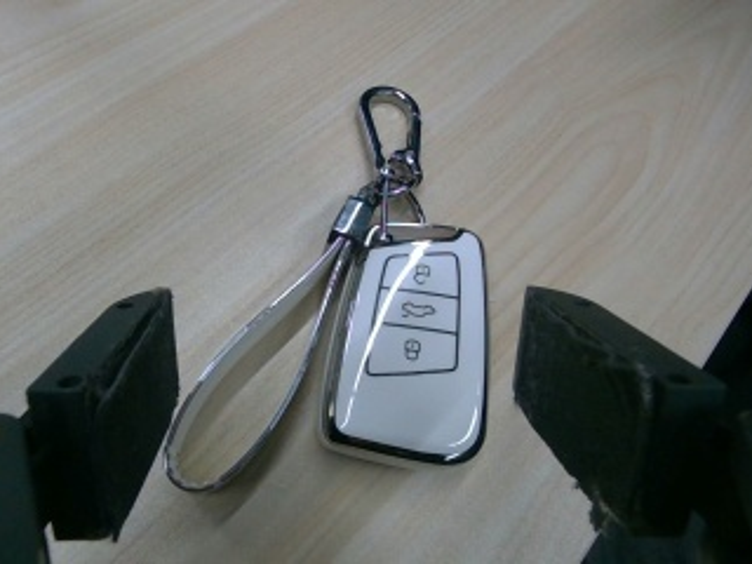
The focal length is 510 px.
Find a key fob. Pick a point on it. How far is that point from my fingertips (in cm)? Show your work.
Where the fingertips would meet: at (351, 316), depth ~ 11.4 cm
Key fob: at (405, 363), depth ~ 12.6 cm
Forward = object depth - fingertip depth = 12.6 - 11.4 = 1.2 cm
Right of the fingertips ~ 1.4 cm
Down from the fingertips ~ 1.2 cm
Total distance = sqrt(forward**2 + right**2 + down**2) = sqrt(1.2**2 + 1.4**2 + 1.2**2) = 2.2 cm
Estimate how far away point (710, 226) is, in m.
0.176
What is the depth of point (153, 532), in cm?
11.7
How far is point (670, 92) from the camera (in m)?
0.204
